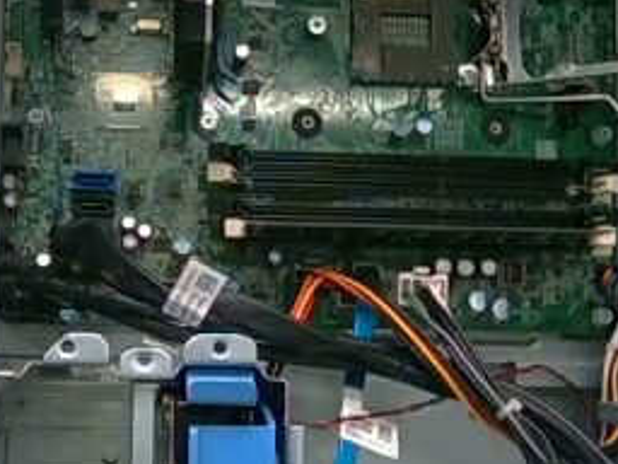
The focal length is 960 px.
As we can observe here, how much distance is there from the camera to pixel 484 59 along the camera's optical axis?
1.303ft

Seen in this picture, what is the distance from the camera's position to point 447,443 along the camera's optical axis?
0.397 m

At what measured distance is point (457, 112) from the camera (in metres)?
0.397

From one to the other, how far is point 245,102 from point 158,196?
0.165 feet

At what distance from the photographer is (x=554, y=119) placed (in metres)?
0.403

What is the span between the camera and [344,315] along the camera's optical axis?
14.47 inches

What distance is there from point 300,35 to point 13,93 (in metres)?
0.115

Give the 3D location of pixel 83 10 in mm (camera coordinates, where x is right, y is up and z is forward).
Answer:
(-88, 85, 376)

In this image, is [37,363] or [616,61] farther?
[616,61]

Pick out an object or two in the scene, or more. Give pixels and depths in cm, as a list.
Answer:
- motherboard (392,6): 39.7 cm

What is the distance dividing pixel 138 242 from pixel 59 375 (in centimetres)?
13.9

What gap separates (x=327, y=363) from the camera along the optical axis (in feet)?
1.049

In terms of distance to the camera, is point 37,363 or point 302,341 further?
point 302,341

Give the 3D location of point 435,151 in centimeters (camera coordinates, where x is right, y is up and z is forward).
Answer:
(4.9, 3.1, 39.3)

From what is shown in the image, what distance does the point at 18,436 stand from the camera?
361mm

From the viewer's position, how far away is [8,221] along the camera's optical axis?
359mm

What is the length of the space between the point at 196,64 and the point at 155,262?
0.079 metres

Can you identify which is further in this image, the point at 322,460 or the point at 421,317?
the point at 322,460
